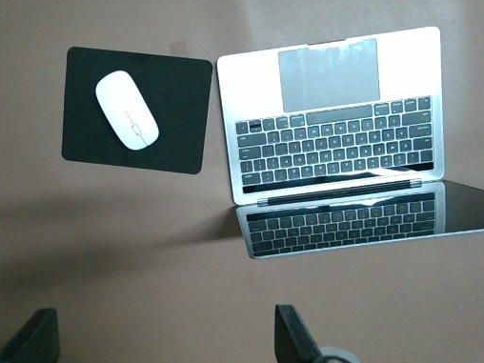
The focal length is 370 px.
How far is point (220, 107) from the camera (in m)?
0.517
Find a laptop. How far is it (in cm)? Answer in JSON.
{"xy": [333, 124], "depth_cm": 51.2}
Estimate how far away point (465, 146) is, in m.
0.517
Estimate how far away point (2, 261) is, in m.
0.561
